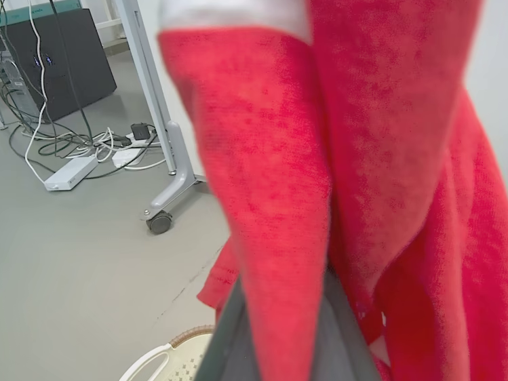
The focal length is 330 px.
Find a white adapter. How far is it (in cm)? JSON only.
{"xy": [62, 182], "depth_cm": 110.1}
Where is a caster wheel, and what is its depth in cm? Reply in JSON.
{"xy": [161, 221], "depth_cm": 85.9}
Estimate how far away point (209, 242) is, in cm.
83.2
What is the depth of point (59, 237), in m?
0.899
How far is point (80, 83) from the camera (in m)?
1.793
